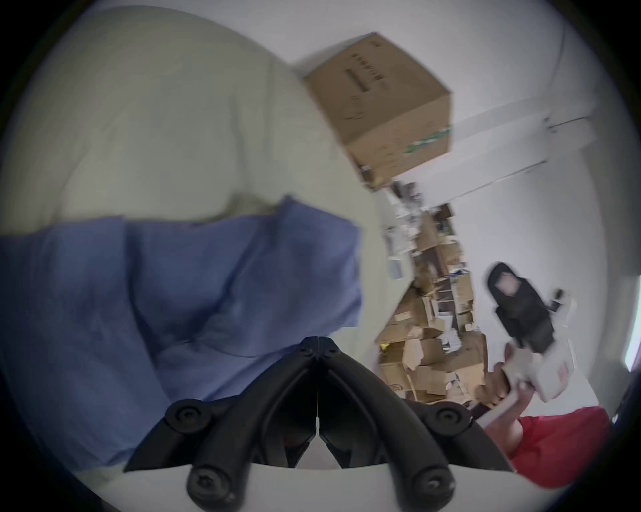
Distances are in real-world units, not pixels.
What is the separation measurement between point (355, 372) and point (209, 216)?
0.161 meters

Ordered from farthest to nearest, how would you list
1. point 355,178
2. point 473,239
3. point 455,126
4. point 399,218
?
point 473,239, point 455,126, point 399,218, point 355,178

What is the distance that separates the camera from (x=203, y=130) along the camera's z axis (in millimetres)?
151

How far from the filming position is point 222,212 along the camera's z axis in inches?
6.28

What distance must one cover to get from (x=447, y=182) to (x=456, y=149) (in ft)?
1.761

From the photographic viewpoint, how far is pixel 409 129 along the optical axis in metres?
0.600

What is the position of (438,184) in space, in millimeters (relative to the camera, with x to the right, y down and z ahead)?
(1652, -1025, 2219)

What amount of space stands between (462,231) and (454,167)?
0.904 meters

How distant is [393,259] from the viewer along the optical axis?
28.02 inches

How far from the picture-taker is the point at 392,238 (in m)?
0.686

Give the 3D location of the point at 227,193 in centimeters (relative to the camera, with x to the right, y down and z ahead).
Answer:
(-9.4, -6.3, 16.9)

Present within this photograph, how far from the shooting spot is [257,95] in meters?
0.253

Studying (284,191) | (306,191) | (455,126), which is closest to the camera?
(284,191)

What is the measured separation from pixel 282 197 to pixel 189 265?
6.22 inches

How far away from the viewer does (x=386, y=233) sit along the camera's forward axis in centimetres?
68.7

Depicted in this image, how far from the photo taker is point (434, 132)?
62.6 centimetres

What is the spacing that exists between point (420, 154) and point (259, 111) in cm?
89.4

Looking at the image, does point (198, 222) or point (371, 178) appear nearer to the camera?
point (198, 222)

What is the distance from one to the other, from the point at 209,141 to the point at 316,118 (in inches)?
18.74

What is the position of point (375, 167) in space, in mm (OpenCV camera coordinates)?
(281, -460, 885)

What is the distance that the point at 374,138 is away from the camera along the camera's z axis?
64.5cm

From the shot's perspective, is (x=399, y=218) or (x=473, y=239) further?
(x=473, y=239)

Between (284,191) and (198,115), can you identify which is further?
(284,191)
